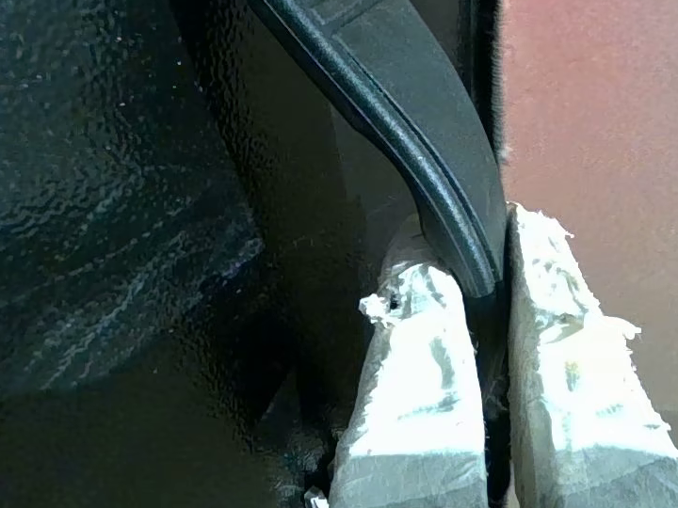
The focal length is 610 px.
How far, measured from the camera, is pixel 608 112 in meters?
0.324

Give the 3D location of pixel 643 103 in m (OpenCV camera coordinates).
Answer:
(0.167, -0.083, 0.312)

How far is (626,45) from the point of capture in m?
0.306

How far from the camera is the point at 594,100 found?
0.327m

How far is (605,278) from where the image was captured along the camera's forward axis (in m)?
0.363

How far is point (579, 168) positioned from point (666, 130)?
54 mm

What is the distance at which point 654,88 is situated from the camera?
1.003 ft

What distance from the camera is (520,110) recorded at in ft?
1.159

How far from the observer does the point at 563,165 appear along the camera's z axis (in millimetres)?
352

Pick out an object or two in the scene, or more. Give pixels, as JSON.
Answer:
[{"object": "strap handle", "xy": [390, 82]}]

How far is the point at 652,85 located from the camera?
12.04 inches

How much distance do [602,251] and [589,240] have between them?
11mm

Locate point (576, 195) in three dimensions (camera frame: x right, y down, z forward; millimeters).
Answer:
(145, -36, 355)
